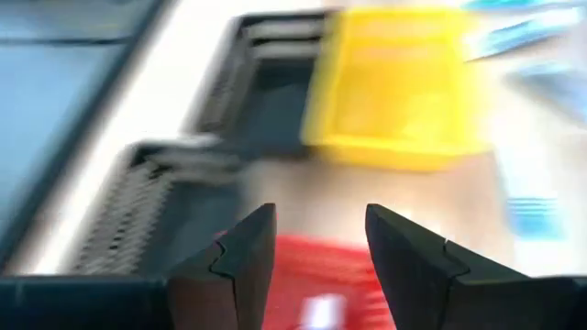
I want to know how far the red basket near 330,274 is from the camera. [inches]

8.3 in

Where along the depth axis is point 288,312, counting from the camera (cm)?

21.9 cm

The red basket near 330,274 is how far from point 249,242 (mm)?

152 mm

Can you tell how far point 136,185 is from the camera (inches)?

10.4 in

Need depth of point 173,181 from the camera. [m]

0.273 m

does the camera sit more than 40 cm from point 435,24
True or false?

false

